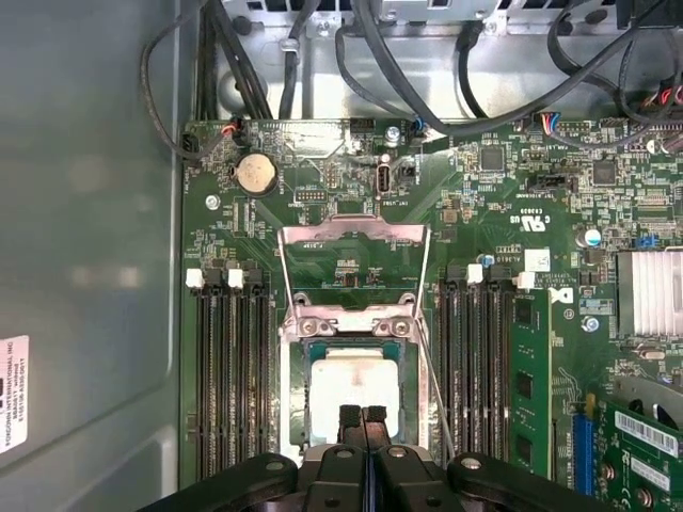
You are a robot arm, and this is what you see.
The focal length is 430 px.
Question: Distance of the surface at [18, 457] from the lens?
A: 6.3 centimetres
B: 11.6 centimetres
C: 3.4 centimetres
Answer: B

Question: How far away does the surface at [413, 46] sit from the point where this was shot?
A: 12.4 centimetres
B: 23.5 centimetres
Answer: B

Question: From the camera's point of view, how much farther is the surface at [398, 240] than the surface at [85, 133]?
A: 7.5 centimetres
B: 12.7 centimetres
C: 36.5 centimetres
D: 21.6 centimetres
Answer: A

